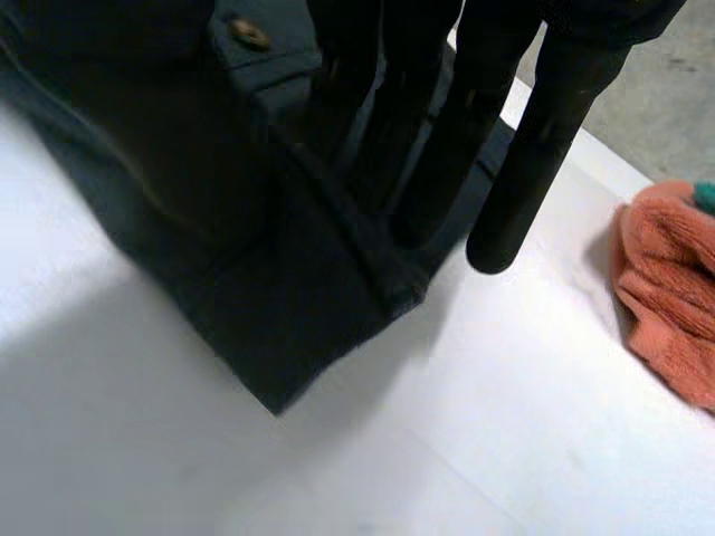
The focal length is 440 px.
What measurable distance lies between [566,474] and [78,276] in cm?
17.0

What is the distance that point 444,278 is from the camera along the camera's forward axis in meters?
0.20

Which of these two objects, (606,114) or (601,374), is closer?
(601,374)

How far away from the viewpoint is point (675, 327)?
0.727ft

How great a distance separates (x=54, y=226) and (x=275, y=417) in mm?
82

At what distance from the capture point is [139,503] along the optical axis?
9.3 cm

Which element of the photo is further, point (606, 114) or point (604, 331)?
point (606, 114)

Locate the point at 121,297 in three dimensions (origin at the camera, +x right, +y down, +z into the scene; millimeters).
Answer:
(-64, 9, 120)

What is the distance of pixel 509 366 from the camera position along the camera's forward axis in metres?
0.18

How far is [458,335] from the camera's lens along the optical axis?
175 millimetres

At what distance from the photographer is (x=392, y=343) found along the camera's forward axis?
15.6cm

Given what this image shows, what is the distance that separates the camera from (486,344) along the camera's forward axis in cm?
18.0

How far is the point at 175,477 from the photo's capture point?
0.10 m

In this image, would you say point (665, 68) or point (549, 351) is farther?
point (665, 68)

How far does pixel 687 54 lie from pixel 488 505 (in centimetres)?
55.8

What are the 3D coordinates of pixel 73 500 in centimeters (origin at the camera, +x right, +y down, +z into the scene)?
(-5.7, 4.8, 8.8)

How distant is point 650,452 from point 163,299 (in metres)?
0.20

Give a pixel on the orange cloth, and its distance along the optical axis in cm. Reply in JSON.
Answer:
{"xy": [670, 300], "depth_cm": 22.8}
